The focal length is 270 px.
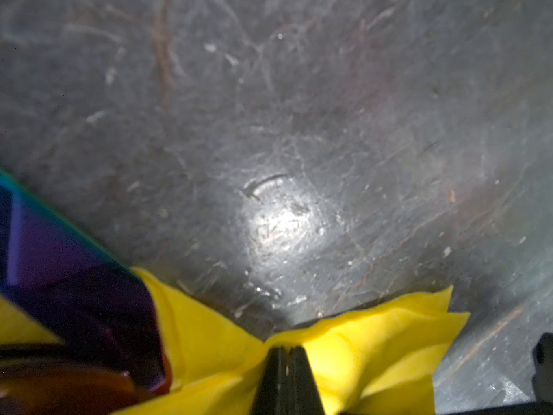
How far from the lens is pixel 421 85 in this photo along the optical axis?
0.078m

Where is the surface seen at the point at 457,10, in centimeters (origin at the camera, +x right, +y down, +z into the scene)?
(5.0, -5.0, 7.3)

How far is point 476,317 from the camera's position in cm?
14.2

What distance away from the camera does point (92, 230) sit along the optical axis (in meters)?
0.062

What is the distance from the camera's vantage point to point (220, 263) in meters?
0.076

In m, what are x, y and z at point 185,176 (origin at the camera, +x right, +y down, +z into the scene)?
(-0.021, -0.007, 0.065)

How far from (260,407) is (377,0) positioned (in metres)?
0.097

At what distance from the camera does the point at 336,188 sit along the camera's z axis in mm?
80

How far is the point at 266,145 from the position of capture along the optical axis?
6.9 cm

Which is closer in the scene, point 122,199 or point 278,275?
point 122,199

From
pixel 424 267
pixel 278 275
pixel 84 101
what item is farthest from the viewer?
pixel 424 267

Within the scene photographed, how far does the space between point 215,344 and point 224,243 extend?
28 mm

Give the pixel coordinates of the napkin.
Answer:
(377, 344)

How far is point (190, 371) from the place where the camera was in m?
0.075

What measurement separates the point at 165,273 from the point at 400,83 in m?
0.080

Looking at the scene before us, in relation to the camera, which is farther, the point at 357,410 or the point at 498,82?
the point at 357,410

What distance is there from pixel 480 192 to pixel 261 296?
0.305 feet

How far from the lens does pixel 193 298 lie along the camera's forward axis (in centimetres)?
7.8
